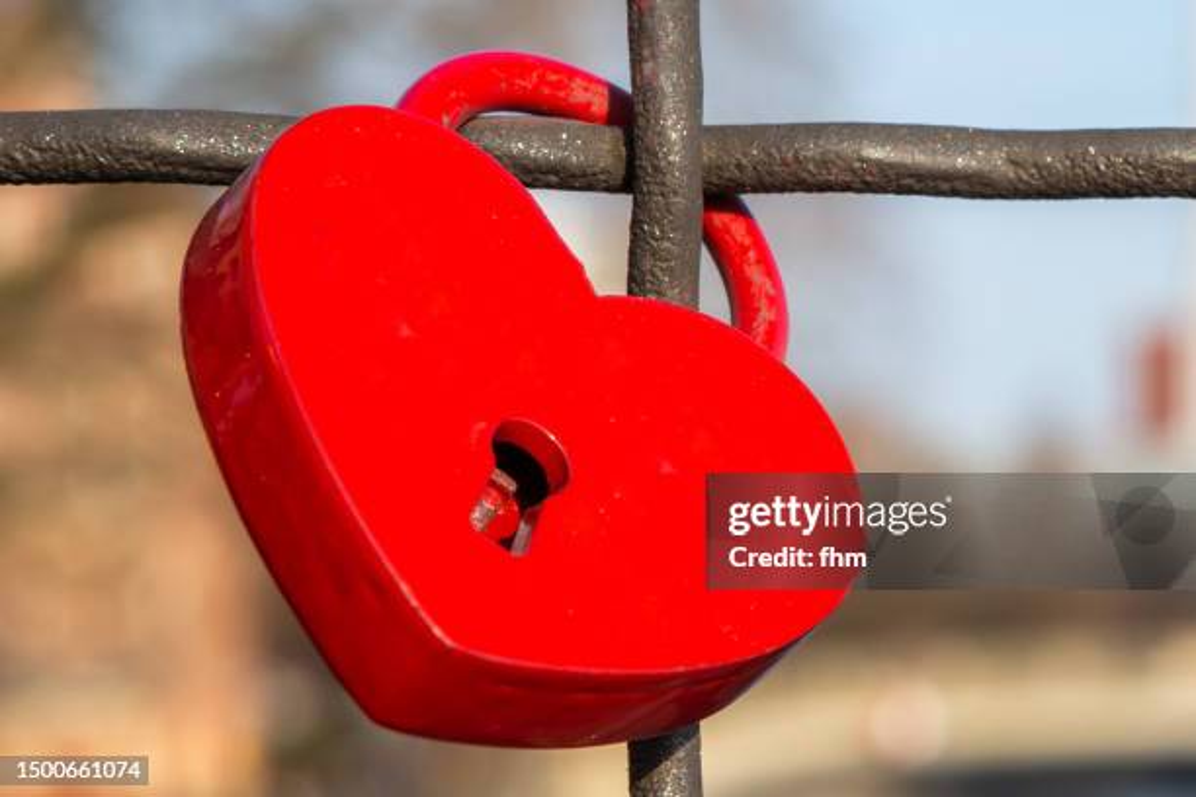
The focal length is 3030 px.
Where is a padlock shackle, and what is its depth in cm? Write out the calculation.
Pixel: (608, 108)
Edge pixels: (460, 57), (788, 315)
Size in the image = √((788 - 460)² + (315 - 57)²) = 417 px
True size ≈ 3.2 cm
Depth = focal length × true size / size in the image = 3030 × 3.2 / 417 = 23.3 cm
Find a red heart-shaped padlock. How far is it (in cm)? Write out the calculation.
Pixel: (417, 419)
Edge pixels: (241, 178), (722, 700)
Size in the image = √((722 - 241)² + (700 - 178)²) = 710 px
True size ≈ 4.6 cm
Depth = focal length × true size / size in the image = 3030 × 4.6 / 710 = 19.6 cm
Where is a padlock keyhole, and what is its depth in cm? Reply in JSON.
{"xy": [518, 483], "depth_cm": 20.3}
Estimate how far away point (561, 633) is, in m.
0.192
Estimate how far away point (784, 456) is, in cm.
20.8
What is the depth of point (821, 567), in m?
0.211
